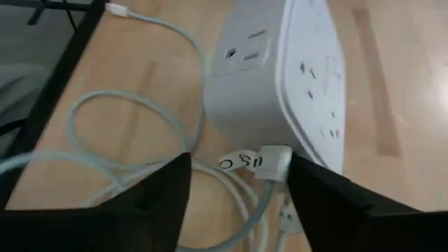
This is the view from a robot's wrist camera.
**Relative move from jaws to the power strip @ (274, 93) in cm?**
0.9 cm right, 3.6 cm up and 1.2 cm back, gripper frame.

